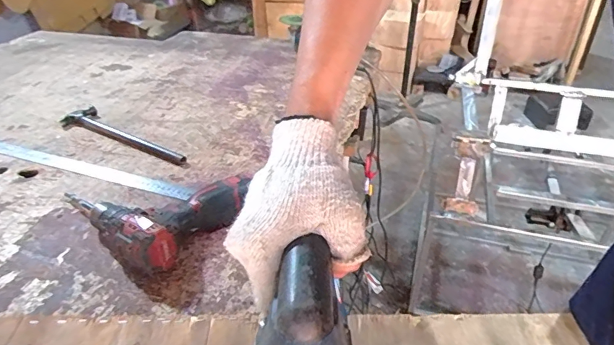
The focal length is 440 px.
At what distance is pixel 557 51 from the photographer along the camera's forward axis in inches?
97.55

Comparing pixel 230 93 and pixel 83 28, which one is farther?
pixel 83 28

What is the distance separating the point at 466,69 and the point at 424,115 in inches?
30.72

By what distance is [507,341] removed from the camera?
0.45m

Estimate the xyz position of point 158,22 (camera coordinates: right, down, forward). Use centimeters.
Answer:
(-79.6, -80.6, 235.2)

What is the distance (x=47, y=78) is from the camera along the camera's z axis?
3.348 feet

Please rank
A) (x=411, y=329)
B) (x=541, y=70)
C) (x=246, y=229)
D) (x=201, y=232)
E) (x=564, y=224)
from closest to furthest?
(x=246, y=229) → (x=411, y=329) → (x=201, y=232) → (x=564, y=224) → (x=541, y=70)

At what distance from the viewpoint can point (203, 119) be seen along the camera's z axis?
33.76 inches

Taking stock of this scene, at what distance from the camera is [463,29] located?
263.8 centimetres

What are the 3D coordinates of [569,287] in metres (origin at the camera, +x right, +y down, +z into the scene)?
(0.851, 0.375, 1.422)

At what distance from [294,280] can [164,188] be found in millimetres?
466

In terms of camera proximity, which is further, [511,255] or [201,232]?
[511,255]

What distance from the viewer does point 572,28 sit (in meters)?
2.44

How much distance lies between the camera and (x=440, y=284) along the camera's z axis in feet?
4.75

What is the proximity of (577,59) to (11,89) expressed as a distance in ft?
8.54

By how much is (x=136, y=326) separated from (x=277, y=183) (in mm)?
264

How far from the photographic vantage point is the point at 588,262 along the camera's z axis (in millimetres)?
1486

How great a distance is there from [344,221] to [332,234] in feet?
0.04

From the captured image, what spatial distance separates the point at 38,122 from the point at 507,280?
4.556 feet

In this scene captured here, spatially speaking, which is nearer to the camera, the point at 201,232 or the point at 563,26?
the point at 201,232

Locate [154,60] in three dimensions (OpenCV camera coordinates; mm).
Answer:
(-384, -281, 1104)

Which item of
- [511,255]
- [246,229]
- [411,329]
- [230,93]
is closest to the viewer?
[246,229]

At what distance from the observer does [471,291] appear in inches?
55.63
